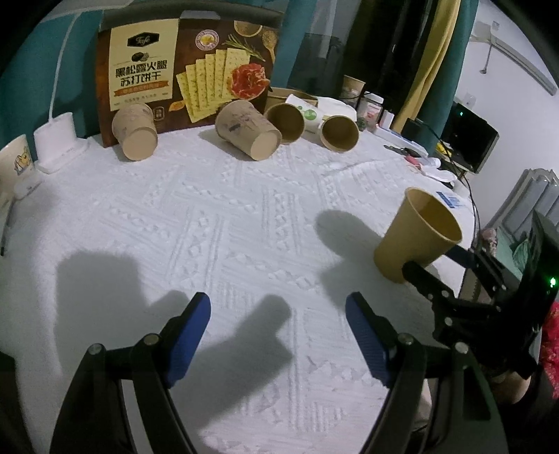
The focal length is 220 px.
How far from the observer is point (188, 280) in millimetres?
157

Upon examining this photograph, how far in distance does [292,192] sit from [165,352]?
0.228 m

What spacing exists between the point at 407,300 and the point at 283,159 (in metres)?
0.259

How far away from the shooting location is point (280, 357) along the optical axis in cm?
13.3

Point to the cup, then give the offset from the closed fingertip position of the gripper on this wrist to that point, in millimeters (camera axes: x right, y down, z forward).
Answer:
[417, 234], offset (116, -38, 20)

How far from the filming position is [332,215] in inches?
9.78

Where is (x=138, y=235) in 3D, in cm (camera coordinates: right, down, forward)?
(-13.0, -0.3, 17.1)

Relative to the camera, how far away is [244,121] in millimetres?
264

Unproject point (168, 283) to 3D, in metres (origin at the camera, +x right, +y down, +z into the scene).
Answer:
(-0.085, 0.036, 0.151)

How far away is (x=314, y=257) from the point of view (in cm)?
20.0

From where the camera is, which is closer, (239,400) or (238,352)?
(239,400)

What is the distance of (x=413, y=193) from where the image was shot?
17.5 cm

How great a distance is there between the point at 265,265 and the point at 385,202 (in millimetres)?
227

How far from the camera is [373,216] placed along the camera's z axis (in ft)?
0.875

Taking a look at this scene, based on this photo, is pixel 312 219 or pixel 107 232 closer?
pixel 107 232

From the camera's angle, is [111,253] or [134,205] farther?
[134,205]

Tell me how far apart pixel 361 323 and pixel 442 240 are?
0.361 feet

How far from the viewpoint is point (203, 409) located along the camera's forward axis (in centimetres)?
9.7
